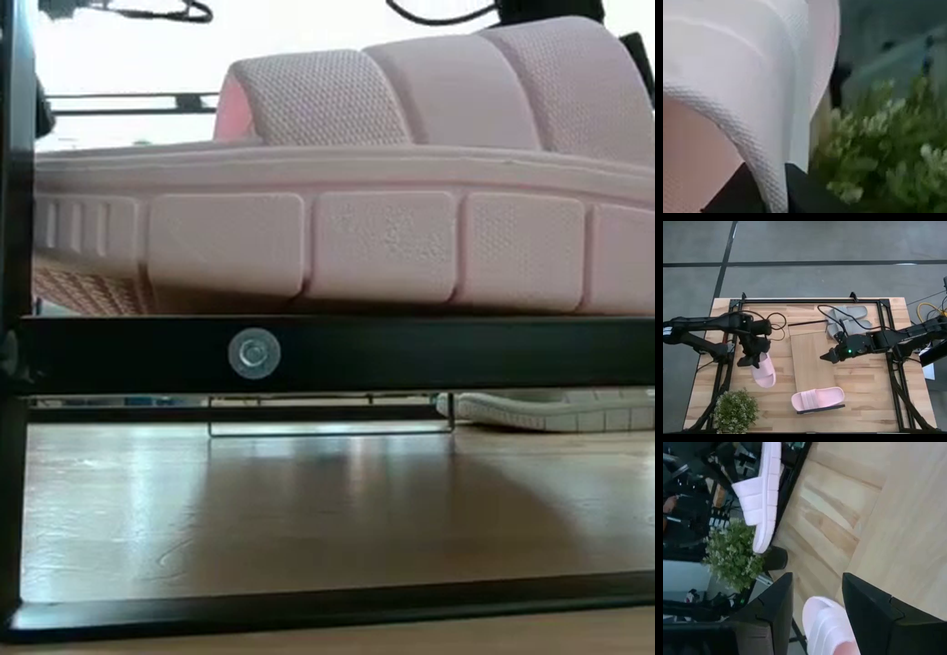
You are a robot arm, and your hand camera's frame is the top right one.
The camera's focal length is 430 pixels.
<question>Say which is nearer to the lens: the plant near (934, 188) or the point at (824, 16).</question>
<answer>point at (824, 16)</answer>
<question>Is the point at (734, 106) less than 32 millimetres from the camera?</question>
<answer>No.</answer>
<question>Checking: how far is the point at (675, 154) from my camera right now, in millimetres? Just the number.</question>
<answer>121</answer>
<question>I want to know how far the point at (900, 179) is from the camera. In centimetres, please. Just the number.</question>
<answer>23.9</answer>
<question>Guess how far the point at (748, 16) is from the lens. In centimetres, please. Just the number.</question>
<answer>10.9</answer>
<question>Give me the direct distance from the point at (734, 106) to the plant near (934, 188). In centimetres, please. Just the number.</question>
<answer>17.6</answer>
